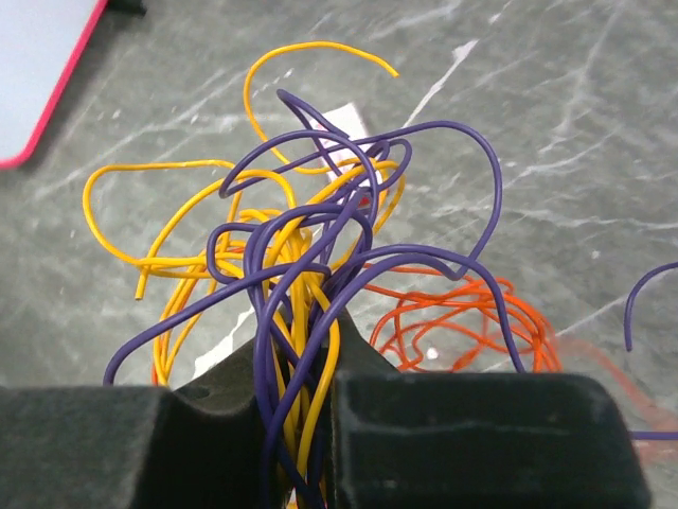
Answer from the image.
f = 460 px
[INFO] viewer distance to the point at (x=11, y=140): 35 centimeters
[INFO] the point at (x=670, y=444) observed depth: 29 centimeters
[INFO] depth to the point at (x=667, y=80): 33 centimeters
